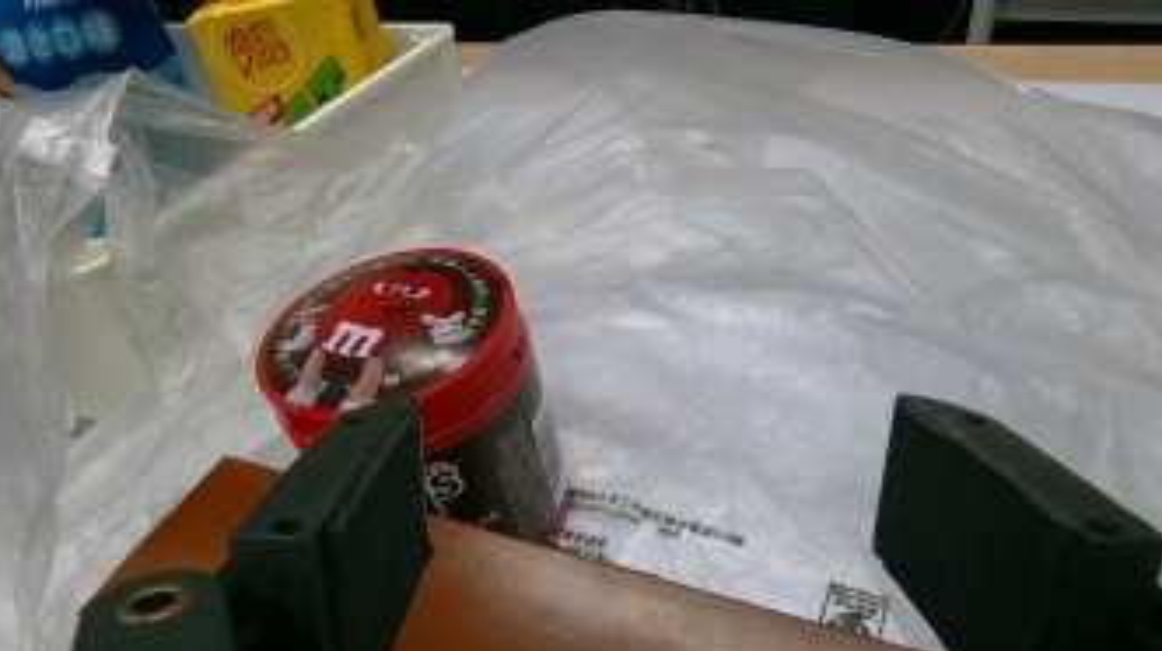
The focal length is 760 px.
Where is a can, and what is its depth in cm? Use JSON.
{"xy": [404, 327], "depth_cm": 17.6}
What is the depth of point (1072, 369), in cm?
22.5
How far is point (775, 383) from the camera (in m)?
0.25
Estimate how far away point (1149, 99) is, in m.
0.34
